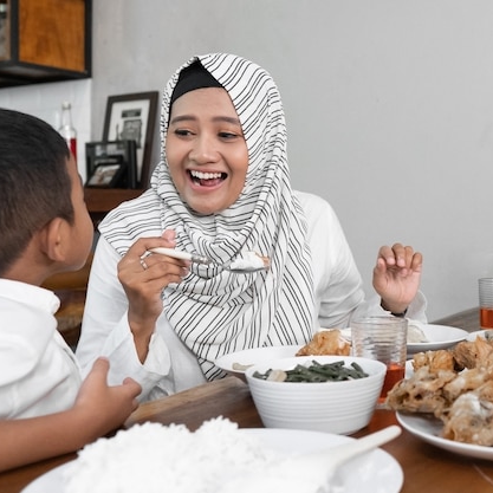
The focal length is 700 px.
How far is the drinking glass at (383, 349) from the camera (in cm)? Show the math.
Opposite edges: (381, 315), (381, 402)
Physical size ≈ 12.7 cm
Apparent size = 402 − 315 = 87 px
Depth = focal length × physical size ÷ apparent size = 700 × 12.7 ÷ 87 = 102.2 cm
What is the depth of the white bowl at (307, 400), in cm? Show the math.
Opposite edges: (245, 376), (384, 381)
Physical size ≈ 16.9 cm
Apparent size = √((384 − 245)² + (381 − 376)²) = 139 px
Depth = focal length × physical size ÷ apparent size = 700 × 16.9 ÷ 139 = 85.1 cm
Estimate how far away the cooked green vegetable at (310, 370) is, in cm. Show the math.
Opposite edges: (253, 373), (367, 373)
Physical size ≈ 15.0 cm
Apparent size = 367 − 253 = 114 px
Depth = focal length × physical size ÷ apparent size = 700 × 15.0 ÷ 114 = 92.1 cm
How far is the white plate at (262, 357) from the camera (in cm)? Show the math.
Opposite edges: (221, 369), (301, 347)
Physical size ≈ 14.2 cm
Apparent size = √((301 − 221)² + (369 − 347)²) = 83 px
Depth = focal length × physical size ÷ apparent size = 700 × 14.2 ÷ 83 = 119.8 cm
